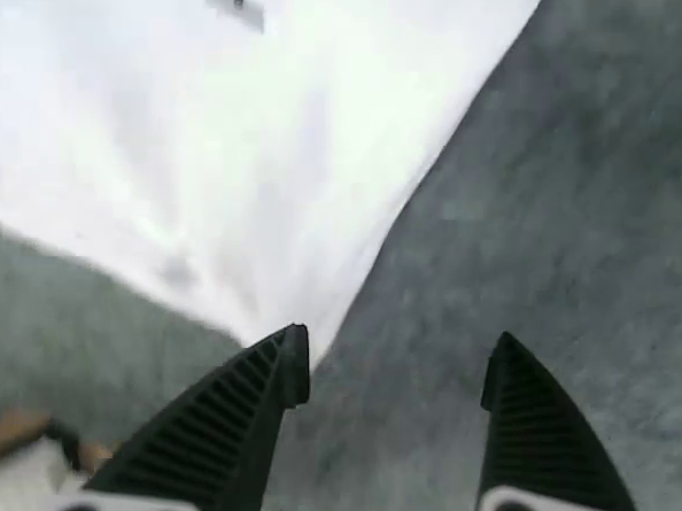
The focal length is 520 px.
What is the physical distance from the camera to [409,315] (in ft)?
0.704

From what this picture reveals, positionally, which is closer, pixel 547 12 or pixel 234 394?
pixel 234 394

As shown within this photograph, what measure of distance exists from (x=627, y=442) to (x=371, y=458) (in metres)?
0.119

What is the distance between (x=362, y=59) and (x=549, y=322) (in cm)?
12.8

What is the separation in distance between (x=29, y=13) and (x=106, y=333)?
0.125 m

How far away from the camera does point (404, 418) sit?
0.239 m

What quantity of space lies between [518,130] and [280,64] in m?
0.083

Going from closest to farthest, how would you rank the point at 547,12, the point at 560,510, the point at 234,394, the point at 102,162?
the point at 560,510, the point at 234,394, the point at 547,12, the point at 102,162

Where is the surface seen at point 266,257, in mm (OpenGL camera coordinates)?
(-29, -1, -205)

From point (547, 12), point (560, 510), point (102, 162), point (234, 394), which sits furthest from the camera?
point (102, 162)

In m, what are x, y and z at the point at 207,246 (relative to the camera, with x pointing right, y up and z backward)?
(-0.053, 0.004, -0.204)

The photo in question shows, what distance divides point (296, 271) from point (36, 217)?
0.335 feet

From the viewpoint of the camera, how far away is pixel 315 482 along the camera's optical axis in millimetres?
259

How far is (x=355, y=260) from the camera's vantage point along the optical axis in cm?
20.4

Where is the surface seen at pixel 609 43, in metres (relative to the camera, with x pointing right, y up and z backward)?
(0.084, 0.067, -0.163)

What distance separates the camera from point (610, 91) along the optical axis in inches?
6.68

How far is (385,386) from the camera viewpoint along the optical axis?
0.231 meters

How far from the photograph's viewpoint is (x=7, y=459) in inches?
10.10

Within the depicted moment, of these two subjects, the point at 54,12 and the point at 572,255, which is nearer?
the point at 54,12

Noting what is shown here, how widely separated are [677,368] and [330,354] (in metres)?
0.148

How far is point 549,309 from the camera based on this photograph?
21.0 centimetres

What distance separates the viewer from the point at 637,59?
0.165m

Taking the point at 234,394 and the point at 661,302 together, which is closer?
the point at 234,394
